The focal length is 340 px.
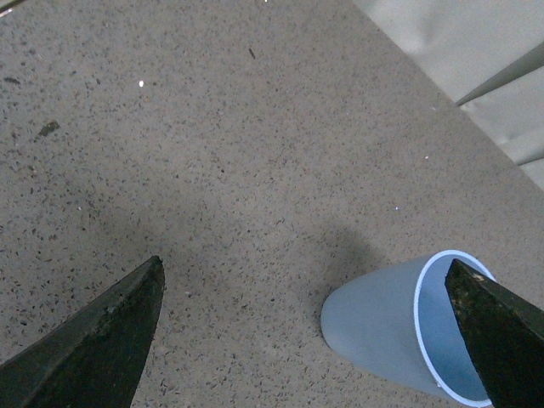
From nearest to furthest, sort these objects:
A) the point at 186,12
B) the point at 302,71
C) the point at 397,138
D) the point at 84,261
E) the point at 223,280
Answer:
the point at 84,261 < the point at 223,280 < the point at 186,12 < the point at 302,71 < the point at 397,138

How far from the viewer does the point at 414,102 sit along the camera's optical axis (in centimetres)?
40.8

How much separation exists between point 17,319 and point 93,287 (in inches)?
1.54

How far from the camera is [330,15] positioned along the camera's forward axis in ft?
1.269

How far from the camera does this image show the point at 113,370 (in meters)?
0.076

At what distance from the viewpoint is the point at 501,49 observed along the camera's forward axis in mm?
376

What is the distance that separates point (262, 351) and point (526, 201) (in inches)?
16.87

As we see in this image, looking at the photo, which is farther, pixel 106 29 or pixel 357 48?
pixel 357 48

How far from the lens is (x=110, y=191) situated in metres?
0.223

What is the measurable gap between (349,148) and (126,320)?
291 millimetres

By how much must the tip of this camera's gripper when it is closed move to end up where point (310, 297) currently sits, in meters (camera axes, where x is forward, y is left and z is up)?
(0.164, -0.022, -0.048)

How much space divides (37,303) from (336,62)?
1.121 ft

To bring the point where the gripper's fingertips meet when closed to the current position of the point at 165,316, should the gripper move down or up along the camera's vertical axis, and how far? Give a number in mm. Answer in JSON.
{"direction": "down", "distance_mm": 47}

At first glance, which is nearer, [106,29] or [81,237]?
[81,237]

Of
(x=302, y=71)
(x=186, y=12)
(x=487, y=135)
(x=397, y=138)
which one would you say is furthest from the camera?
(x=487, y=135)

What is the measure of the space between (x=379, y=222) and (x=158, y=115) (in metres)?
0.216

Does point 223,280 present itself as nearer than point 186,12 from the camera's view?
Yes

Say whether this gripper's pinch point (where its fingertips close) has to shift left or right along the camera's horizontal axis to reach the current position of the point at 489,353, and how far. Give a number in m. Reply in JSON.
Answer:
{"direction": "right", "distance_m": 0.045}

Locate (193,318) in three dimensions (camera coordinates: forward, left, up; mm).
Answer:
(223, 52, -72)

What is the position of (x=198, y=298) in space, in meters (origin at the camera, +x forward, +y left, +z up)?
(0.228, 0.049, -0.060)

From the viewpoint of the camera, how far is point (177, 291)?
22.3 centimetres

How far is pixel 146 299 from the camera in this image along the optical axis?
0.292ft

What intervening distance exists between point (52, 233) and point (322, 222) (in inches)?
7.75

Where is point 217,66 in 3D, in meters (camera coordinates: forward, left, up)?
(0.292, 0.047, 0.123)

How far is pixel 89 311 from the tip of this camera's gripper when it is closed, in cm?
5.6

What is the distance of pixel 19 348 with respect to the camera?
7.13 inches

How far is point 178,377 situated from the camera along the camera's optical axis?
21.0cm
